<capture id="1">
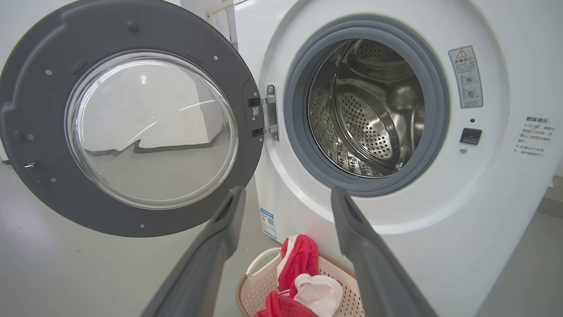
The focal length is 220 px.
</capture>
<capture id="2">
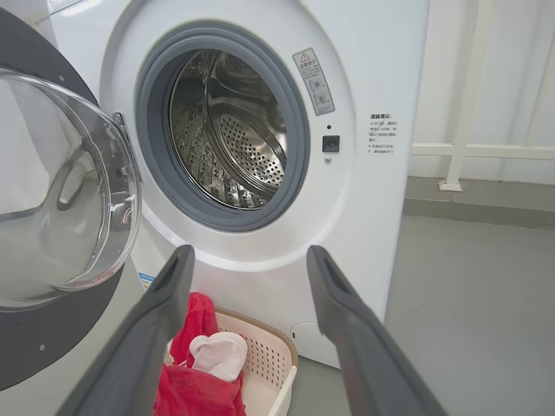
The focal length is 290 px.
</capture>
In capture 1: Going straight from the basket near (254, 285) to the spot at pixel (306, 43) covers 54.9 centimeters.
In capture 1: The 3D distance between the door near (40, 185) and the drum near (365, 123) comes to 84.4 centimeters.
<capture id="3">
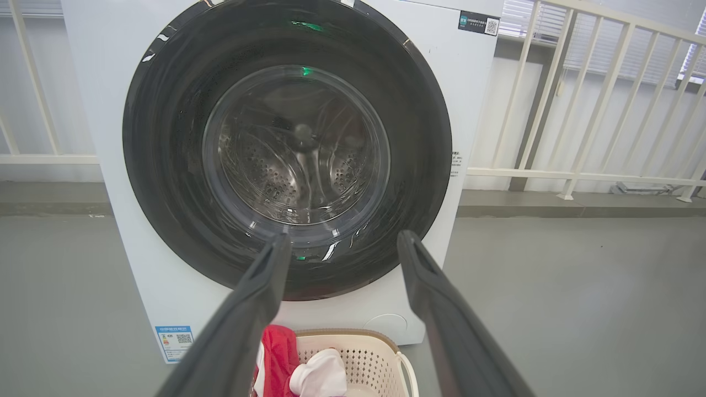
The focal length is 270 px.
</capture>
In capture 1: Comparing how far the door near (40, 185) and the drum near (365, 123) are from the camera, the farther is the drum.
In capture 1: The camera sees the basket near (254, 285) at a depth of 52.1 centimeters.
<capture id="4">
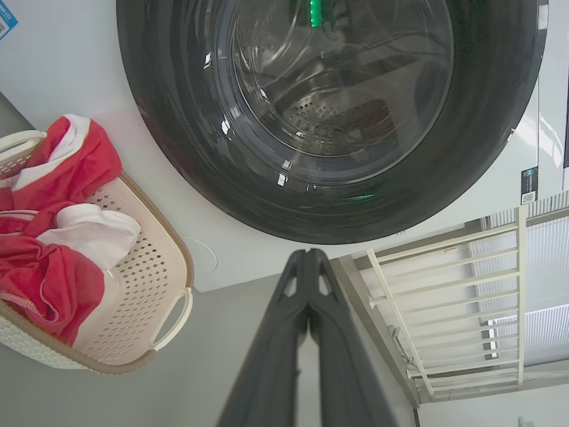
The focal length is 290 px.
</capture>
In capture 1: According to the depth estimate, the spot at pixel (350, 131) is 81.5 centimeters from the camera.
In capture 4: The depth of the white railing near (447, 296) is 189.5 centimeters.
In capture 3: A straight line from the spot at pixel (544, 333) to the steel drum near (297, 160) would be 82.4 centimeters long.
